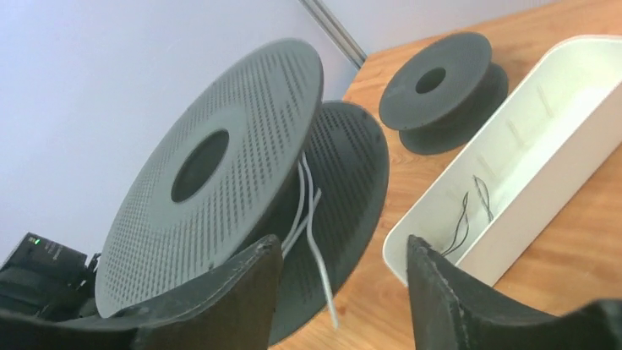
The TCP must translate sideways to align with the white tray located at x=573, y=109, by 28 cm right.
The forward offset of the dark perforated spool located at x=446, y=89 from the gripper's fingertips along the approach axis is 39 cm.
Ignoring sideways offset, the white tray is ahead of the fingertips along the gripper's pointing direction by 29 cm.
